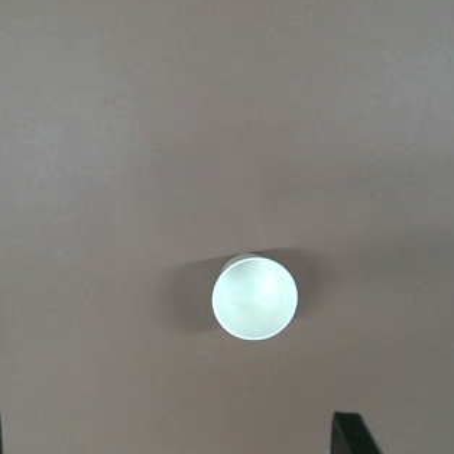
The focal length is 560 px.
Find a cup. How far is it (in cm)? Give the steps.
Position in the image: (256, 297)
Edge pixels: (214, 285), (294, 312)
Span in the image = sqrt((294 - 214)**2 + (312 - 285)**2) = 84 px
True span ~ 7.8 cm
Distance = focal length * true span / span in the image = 560 * 7.8 / 84 = 52.0 cm
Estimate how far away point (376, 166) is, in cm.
57.5
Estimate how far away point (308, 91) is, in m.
0.566
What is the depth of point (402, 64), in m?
0.562
